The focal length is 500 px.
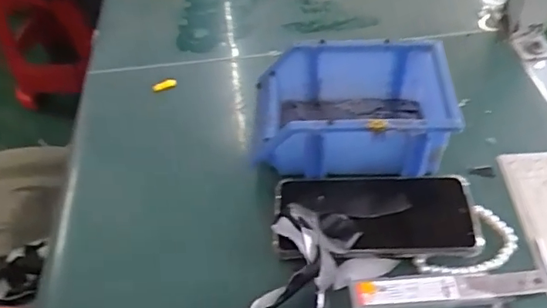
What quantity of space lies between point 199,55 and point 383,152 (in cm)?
28.8

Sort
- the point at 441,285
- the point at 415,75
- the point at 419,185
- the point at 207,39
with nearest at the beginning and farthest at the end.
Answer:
the point at 441,285, the point at 419,185, the point at 415,75, the point at 207,39

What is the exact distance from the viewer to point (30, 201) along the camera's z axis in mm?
969

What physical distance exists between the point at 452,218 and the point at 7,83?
1.824 meters

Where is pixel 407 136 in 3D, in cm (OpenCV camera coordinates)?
(11.2, -1.5, 42.1)

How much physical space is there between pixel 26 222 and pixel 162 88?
536 mm

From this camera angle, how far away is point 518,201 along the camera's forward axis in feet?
1.485

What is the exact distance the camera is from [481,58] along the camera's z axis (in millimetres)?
608

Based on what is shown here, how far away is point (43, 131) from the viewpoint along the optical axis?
1.797m

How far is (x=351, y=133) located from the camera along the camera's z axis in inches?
16.62

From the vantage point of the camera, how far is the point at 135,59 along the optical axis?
629mm

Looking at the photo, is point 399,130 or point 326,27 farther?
point 326,27

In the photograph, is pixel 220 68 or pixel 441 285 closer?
pixel 441 285

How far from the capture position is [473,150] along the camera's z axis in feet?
1.601

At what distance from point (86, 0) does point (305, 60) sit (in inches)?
36.13

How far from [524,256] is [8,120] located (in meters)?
1.843

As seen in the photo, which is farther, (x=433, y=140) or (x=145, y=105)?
(x=145, y=105)

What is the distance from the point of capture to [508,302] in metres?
0.384

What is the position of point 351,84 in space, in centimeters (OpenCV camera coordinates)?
(8.3, -7.4, 53.4)

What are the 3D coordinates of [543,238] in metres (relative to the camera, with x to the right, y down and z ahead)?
(0.227, 0.071, 0.425)

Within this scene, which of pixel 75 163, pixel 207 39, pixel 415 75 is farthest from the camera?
pixel 207 39

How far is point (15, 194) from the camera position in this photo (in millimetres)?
971

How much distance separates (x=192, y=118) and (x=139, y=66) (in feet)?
0.367
